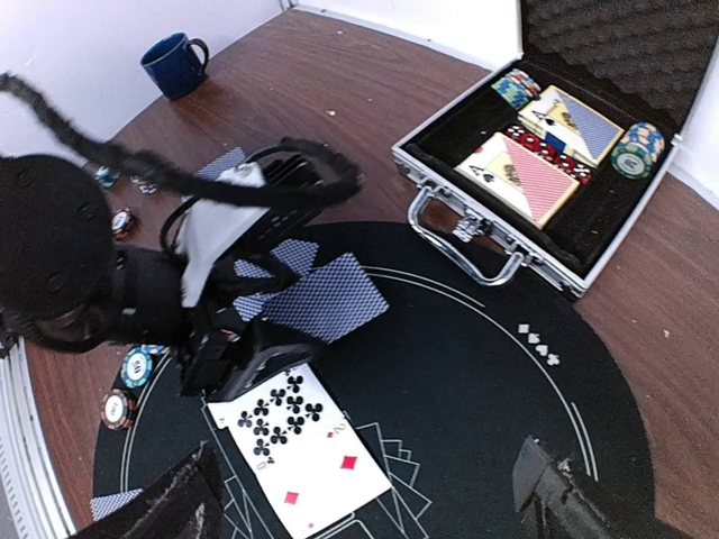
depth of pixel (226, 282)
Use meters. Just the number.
0.209
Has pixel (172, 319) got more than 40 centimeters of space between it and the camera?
No.
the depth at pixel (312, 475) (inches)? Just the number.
9.7
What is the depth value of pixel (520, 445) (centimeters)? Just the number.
22.7
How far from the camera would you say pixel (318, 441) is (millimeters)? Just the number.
257
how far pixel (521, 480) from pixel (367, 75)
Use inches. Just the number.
18.7
